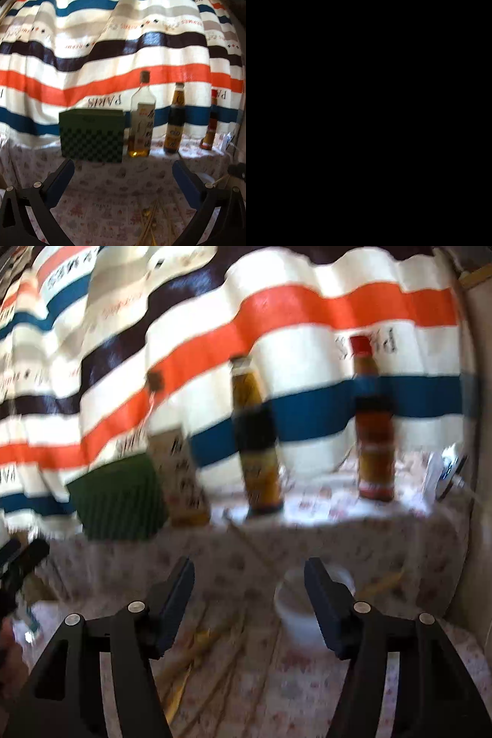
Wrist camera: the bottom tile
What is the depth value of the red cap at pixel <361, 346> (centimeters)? Its depth is about 25.3 centimeters.
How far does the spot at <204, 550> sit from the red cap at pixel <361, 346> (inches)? 15.4 inches
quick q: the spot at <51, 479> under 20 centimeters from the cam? no
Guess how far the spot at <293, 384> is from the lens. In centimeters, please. It's roughly 24.6 centimeters from the lens.
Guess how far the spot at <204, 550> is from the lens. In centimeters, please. It's about 35.5 centimeters away.
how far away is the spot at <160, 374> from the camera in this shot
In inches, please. The depth is 11.7 inches.
